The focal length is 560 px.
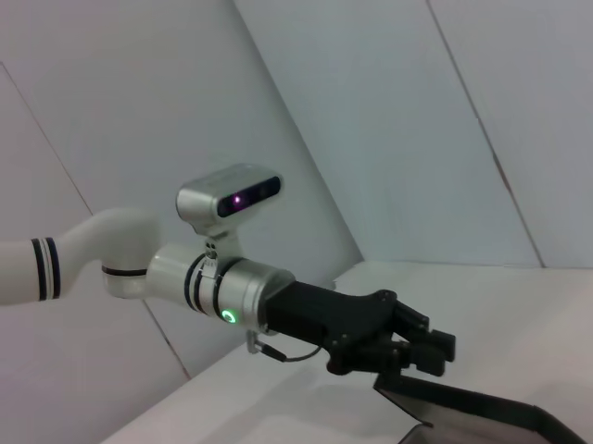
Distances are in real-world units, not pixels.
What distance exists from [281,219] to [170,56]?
13.32 inches

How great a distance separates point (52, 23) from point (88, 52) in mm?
63

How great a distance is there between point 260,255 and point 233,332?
14.5cm

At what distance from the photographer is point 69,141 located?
34.58 inches

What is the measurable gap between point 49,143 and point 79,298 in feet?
0.799

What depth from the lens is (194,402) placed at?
0.855m

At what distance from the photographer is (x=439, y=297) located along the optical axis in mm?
812

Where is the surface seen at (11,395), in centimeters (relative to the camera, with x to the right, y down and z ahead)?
(-43.9, 26.0, 85.3)

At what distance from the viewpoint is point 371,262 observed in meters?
1.081

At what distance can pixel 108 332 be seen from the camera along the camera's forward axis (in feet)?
2.971

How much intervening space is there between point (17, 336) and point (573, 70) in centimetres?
83.1

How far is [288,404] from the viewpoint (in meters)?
0.732

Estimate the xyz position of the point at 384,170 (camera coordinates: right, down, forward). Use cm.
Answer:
(13.5, -8.7, 92.4)

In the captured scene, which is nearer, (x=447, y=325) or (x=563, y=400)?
(x=563, y=400)

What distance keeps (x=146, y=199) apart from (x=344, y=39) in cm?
40.7

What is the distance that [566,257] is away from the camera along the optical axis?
2.411 feet

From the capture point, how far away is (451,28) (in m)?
0.709

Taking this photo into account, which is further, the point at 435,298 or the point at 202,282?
the point at 435,298

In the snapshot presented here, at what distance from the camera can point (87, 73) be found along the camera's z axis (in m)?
0.883

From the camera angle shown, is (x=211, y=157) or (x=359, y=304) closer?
(x=359, y=304)

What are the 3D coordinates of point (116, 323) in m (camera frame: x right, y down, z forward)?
(-0.301, 0.161, 0.910)
